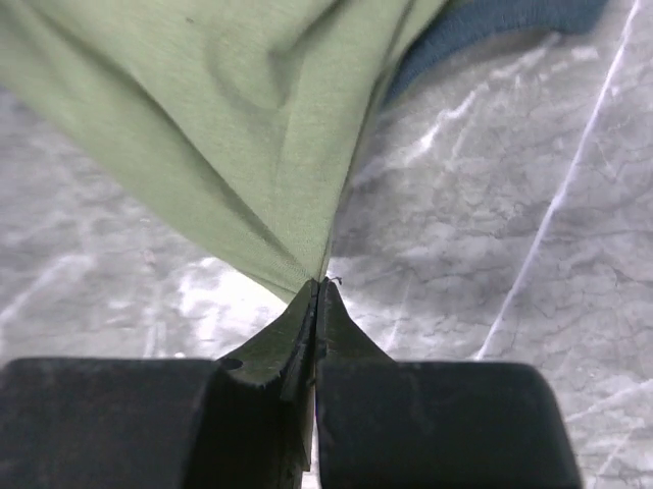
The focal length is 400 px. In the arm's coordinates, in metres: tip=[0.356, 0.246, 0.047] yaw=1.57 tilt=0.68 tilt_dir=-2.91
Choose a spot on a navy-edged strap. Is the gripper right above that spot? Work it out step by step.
Navy-edged strap: pixel (465, 24)
Going straight down, the gripper lands at: (339, 264)
Gap right in the picture ≈ 0.050 m
Gap up in the picture ≈ 0.098 m
Picture right, in the arm's axes = (cos(yaw), sin(yaw)) = (cos(1.57), sin(1.57)) = (0.001, 1.000)
Picture up, in the arm's axes = (-sin(yaw), cos(yaw)) = (-1.000, 0.001)
Move = gap right × picture right + gap up × picture up = 0.050 × (0.001, 1.000) + 0.098 × (-1.000, 0.001) = (-0.098, 0.050) m
Goal = tip + move = (0.356, 0.246) + (-0.098, 0.050) = (0.258, 0.296) m
Distance to move = √((-0.098)² + 0.050²) = 0.110 m
Lined up (within 0.02 m)? 0.110 ≥ 0.02, so no
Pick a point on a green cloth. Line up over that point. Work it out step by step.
Green cloth: pixel (228, 111)
Going straight down, the gripper lands at: (339, 264)
Gap right in the picture ≈ -0.047 m
Gap up in the picture ≈ 0.069 m
Picture right, in the arm's axes = (cos(yaw), sin(yaw)) = (cos(1.57), sin(1.57)) = (0.001, 1.000)
Picture up, in the arm's axes = (-sin(yaw), cos(yaw)) = (-1.000, 0.001)
Move = gap right × picture right + gap up × picture up = -0.047 × (0.001, 1.000) + 0.069 × (-1.000, 0.001) = (-0.069, -0.047) m
Goal = tip + move = (0.356, 0.246) + (-0.069, -0.047) = (0.287, 0.199) m
Distance to move = √((-0.069)² + (-0.047)²) = 0.083 m
Lined up already (within 0.02 m)? 0.083 ≥ 0.02, so no
